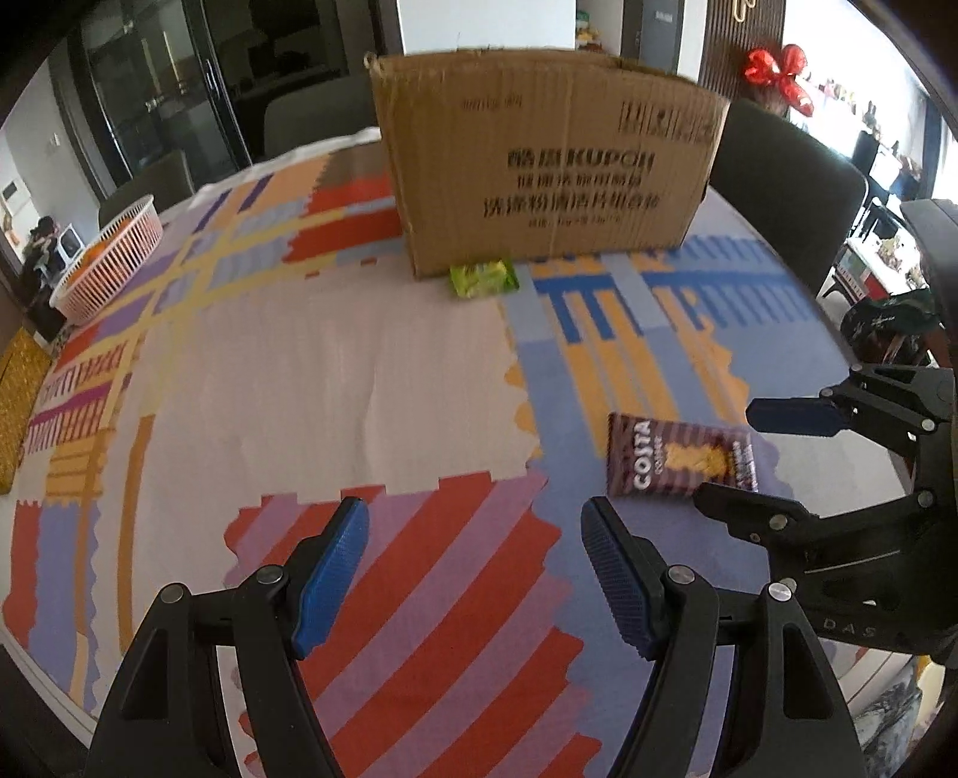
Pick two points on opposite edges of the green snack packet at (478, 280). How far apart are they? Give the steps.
True size ~ 4.3 cm
Edges: (452, 284), (515, 275)
Size in the image = sqrt((515 - 452)**2 + (284 - 275)**2) = 64 px
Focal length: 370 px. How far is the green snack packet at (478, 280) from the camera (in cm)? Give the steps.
Distance from the camera = focal length * true size / size in the image = 370 * 4.3 / 64 = 24.9 cm
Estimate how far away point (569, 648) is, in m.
0.134
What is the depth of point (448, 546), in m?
0.163
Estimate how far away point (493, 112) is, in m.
0.150
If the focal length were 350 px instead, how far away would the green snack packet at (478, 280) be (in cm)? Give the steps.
Distance from the camera = focal length * true size / size in the image = 350 * 4.3 / 64 = 23.5 cm
